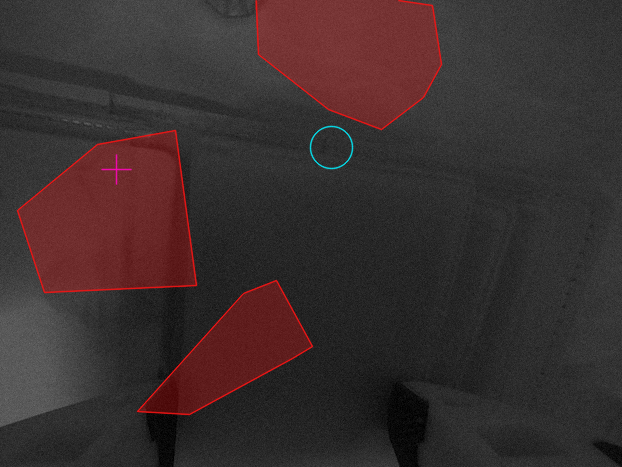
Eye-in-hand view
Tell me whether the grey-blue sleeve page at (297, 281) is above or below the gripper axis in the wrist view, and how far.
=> Up by 3.0 cm
